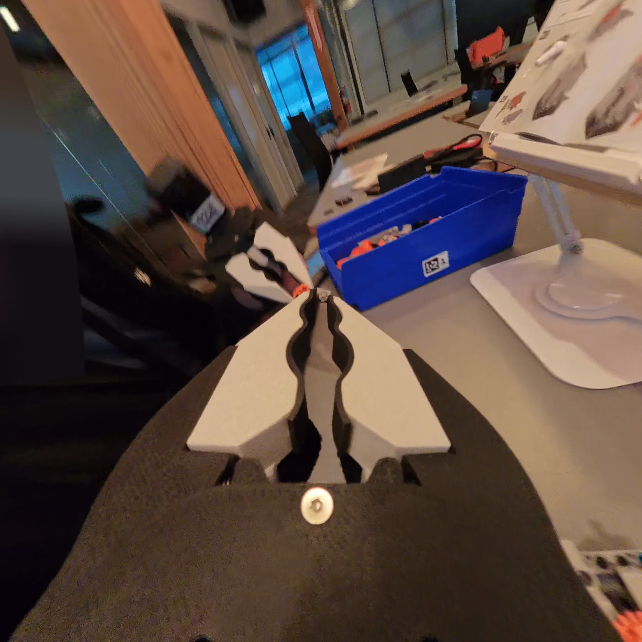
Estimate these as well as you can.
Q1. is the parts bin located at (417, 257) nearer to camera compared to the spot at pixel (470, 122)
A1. yes

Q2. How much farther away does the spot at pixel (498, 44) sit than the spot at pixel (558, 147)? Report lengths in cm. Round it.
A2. 372

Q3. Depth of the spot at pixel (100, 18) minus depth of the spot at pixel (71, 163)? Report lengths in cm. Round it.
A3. -160

